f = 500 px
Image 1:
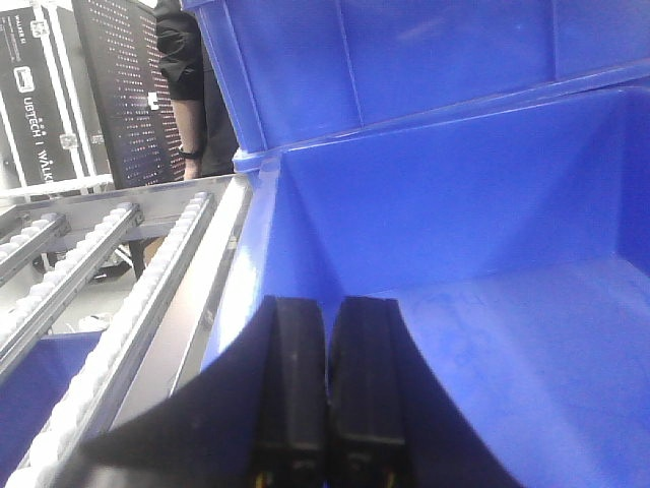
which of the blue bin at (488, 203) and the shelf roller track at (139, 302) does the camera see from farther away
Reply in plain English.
Given the blue bin at (488, 203) and the shelf roller track at (139, 302), the farther one from the lens is the shelf roller track.

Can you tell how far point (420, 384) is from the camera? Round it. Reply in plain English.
From the viewpoint of this photo, point (420, 384) is 9 centimetres away.

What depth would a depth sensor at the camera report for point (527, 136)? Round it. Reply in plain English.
Looking through the camera, point (527, 136) is about 47 centimetres away.

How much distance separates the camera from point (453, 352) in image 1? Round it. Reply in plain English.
Point (453, 352) in image 1 lies at roughly 43 centimetres from the camera.

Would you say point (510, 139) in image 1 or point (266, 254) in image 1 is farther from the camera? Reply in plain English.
Ranking point (510, 139) in image 1 and point (266, 254) in image 1 by depth, the farther comes out as point (510, 139) in image 1.

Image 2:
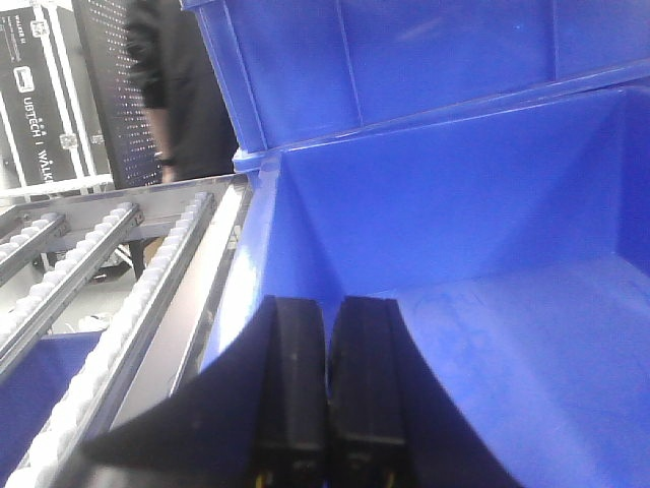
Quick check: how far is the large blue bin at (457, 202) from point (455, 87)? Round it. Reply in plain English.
The direct distance between the large blue bin at (457, 202) and point (455, 87) works out to 12 centimetres.

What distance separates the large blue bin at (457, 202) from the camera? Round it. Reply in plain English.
From the viewpoint of this photo, the large blue bin at (457, 202) is 48 centimetres away.

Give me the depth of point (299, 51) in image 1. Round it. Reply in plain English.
Seen from the camera, point (299, 51) in image 1 lies at a depth of 48 centimetres.

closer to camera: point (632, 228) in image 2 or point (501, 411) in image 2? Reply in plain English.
Out of point (632, 228) in image 2 and point (501, 411) in image 2, closest to the camera is point (501, 411) in image 2.

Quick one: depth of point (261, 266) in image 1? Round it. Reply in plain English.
Along the camera's viewing axis, point (261, 266) in image 1 is 29 centimetres out.

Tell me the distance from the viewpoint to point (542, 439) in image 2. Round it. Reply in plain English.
The depth of point (542, 439) in image 2 is 34 centimetres.

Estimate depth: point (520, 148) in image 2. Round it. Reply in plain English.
The distance between the lens and point (520, 148) in image 2 is 47 centimetres.

